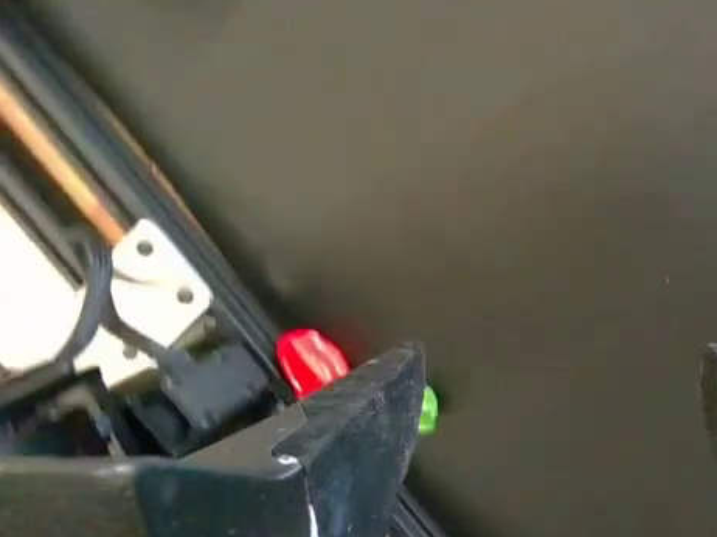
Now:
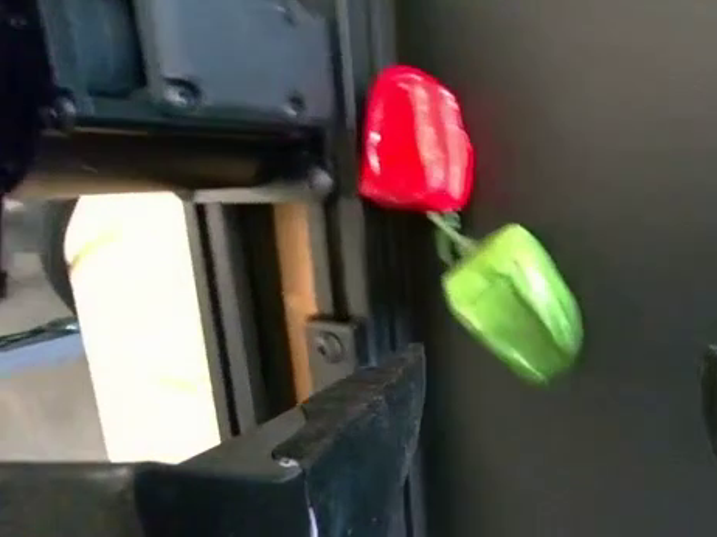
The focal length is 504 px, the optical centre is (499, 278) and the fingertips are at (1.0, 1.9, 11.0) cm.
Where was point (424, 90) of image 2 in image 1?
[304, 339]
